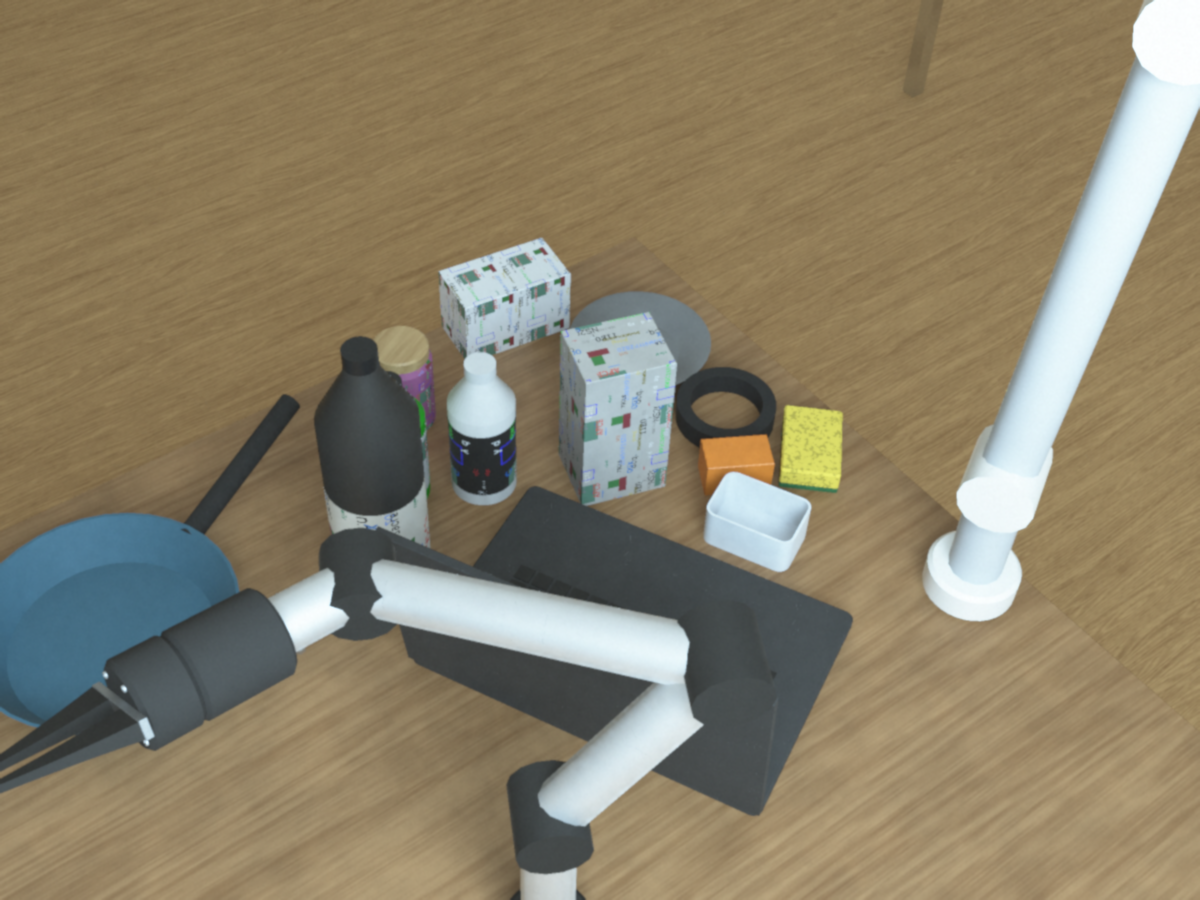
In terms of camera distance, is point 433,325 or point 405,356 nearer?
point 405,356

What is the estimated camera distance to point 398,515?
1.328 m

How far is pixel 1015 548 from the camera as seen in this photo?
2553 mm

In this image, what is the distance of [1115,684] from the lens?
141.3 cm

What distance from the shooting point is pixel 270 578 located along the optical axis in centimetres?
146.3

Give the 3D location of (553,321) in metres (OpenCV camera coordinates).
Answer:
(-0.051, -0.141, 1.687)

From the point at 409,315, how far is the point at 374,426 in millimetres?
1656

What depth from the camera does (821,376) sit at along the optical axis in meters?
2.810

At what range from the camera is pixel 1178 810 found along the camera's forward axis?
1.327 meters

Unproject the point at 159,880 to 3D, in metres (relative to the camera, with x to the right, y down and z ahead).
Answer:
(-0.358, 0.350, 1.254)

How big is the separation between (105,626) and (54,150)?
2.047 m

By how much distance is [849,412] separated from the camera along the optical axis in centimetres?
275.1

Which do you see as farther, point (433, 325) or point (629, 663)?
point (433, 325)

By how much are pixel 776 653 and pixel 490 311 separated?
484 mm

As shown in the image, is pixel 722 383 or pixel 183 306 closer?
pixel 722 383

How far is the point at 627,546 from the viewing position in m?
1.488

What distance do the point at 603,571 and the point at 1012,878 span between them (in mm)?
456
